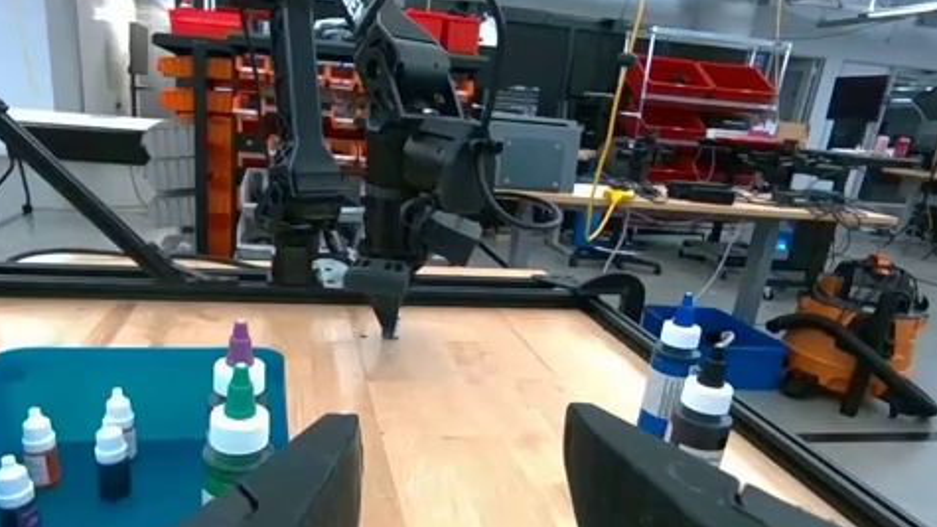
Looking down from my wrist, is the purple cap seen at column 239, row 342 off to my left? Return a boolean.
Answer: True
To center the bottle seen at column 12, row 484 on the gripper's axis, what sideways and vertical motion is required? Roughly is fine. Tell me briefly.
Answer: Just 211 mm left and 139 mm down.
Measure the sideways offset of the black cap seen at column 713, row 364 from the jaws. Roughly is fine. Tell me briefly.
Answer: About 177 mm right, I think.
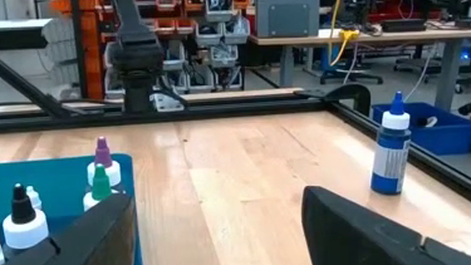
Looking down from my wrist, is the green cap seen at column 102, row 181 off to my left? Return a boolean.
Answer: True
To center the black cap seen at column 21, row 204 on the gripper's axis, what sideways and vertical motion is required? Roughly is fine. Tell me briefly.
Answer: Just 113 mm left and 79 mm down.
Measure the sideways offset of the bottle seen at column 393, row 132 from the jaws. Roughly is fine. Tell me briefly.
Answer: About 228 mm right, I think.
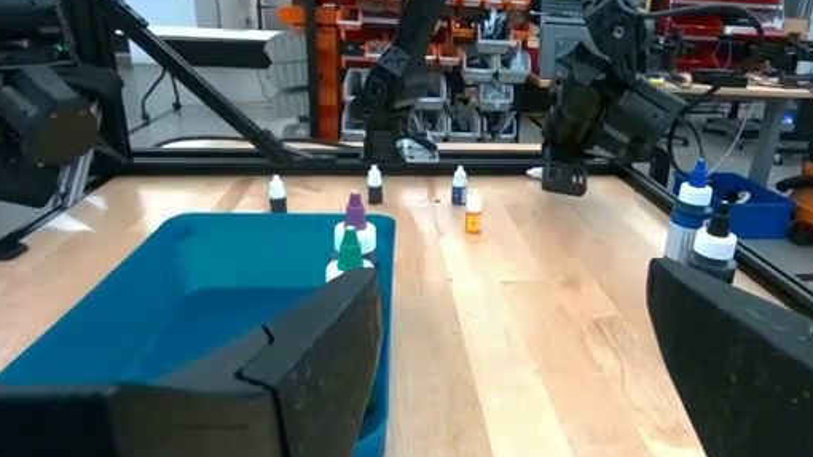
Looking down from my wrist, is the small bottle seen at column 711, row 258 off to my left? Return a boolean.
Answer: False
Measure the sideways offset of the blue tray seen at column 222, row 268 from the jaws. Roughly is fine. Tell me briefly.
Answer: About 221 mm left, I think.
